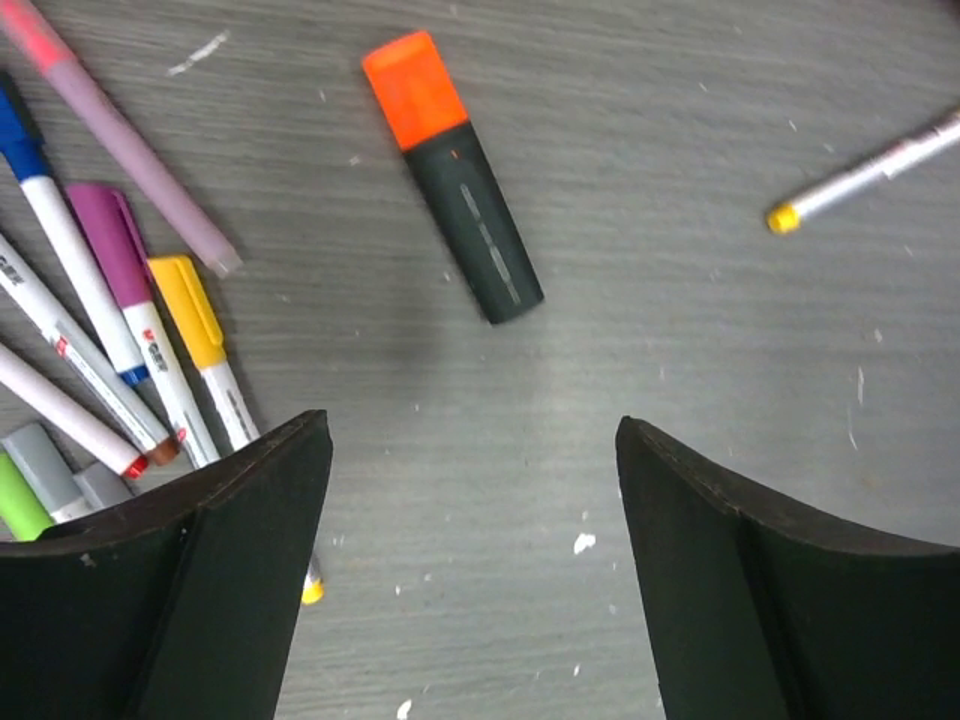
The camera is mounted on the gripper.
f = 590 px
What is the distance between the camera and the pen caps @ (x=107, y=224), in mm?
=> Approximately 192 mm.
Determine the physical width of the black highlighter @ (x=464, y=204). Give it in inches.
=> 1 in wide.
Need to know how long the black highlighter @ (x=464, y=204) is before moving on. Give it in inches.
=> 4 in or so.
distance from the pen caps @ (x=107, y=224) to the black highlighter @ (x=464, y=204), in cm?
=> It's about 12 cm.
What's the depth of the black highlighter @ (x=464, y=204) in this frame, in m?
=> About 0.21 m.
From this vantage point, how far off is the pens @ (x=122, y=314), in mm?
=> 200 mm.
